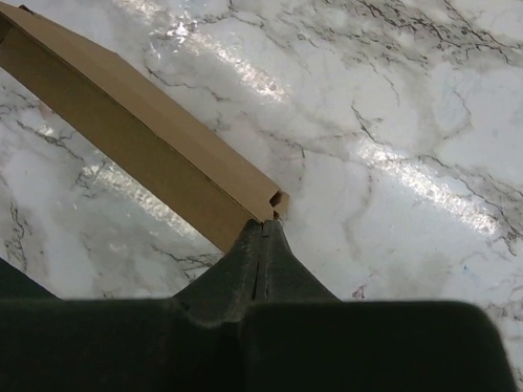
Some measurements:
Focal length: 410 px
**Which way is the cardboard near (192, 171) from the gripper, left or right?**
left

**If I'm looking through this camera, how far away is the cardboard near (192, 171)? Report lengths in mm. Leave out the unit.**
153

